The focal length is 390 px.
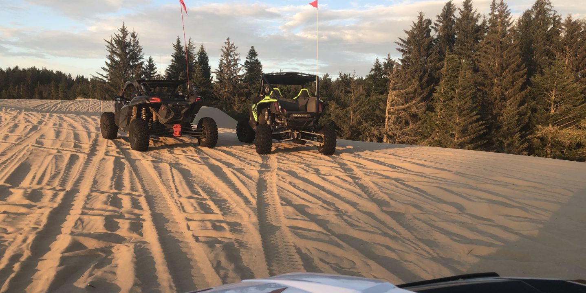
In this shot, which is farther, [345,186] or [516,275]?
[345,186]

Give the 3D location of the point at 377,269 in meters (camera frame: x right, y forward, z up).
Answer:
(0.69, 3.16, -1.00)

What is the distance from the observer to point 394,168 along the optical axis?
7.55 meters

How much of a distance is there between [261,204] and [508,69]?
1514 inches

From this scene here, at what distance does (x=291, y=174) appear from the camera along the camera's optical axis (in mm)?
6812

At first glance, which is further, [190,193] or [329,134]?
[329,134]

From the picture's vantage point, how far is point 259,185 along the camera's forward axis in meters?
5.94

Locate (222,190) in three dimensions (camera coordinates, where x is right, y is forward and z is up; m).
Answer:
(-1.01, 5.55, -0.63)

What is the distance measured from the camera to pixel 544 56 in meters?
39.6

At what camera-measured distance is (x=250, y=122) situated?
1050cm

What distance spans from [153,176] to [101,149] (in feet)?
10.5

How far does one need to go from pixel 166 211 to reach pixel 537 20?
2039 inches

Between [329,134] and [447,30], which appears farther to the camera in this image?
[447,30]

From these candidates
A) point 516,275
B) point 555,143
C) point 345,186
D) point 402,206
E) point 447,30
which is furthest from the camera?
point 447,30

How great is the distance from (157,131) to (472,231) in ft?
24.2

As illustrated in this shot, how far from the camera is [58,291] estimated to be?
2.69 m

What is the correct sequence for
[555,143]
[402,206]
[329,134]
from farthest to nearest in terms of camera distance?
[555,143]
[329,134]
[402,206]

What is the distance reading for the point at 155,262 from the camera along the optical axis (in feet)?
10.4

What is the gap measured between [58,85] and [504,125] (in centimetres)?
7991

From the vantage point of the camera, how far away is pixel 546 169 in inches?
308

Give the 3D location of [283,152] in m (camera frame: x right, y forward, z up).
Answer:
(-0.22, 9.40, -0.15)

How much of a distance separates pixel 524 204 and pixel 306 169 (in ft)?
11.6

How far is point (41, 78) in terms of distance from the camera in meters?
79.8
